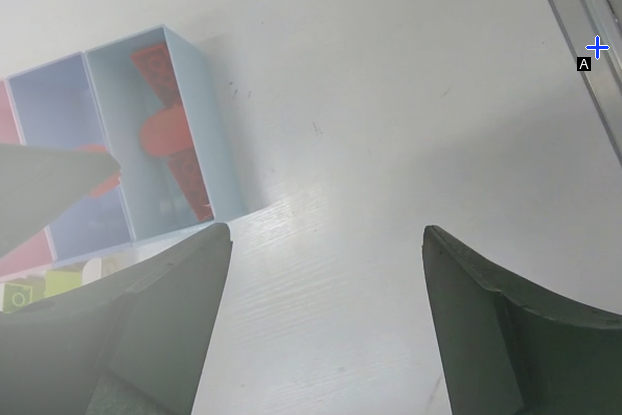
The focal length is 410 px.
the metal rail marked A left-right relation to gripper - Right
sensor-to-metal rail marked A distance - 35.9cm
